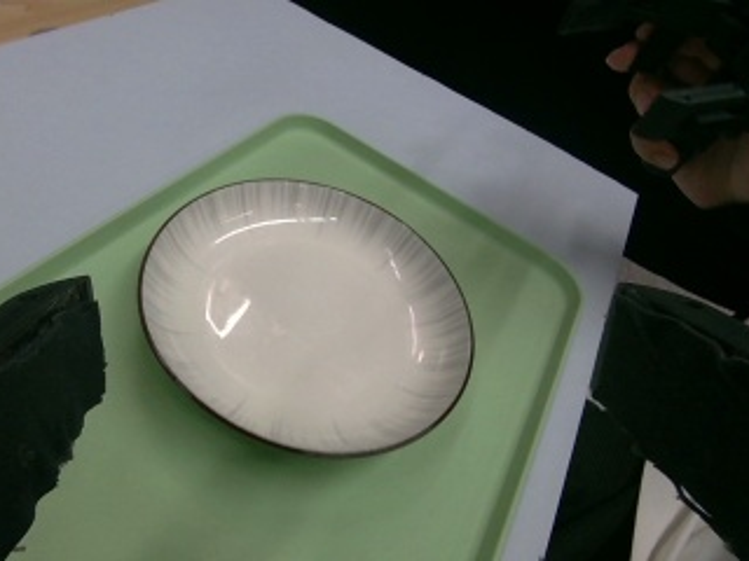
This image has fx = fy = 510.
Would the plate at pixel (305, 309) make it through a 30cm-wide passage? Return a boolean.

true

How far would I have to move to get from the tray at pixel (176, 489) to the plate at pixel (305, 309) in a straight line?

Close to 12.0cm.

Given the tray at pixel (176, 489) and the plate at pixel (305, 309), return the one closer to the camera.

The tray, I think.

